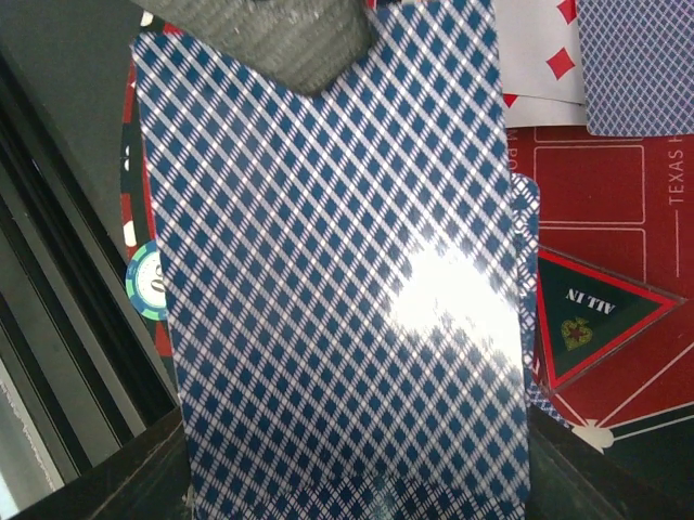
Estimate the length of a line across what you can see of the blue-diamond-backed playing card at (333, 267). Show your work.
Physical span ≈ 5.7 cm
Endpoints: (167, 286), (513, 248)
Apparent span = sqrt((513 - 167)^2 + (286 - 248)^2) = 348 px
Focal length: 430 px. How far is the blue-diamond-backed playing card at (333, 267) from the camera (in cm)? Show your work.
Depth = focal length * physical span / apparent span = 430 * 5.7 / 348 = 7.0 cm
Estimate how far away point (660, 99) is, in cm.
18.4
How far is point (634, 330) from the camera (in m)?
0.17
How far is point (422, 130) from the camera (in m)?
0.07
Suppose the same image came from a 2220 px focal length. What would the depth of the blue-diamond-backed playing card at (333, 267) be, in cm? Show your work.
Depth = focal length * physical span / apparent span = 2220 * 5.7 / 348 = 36.4 cm
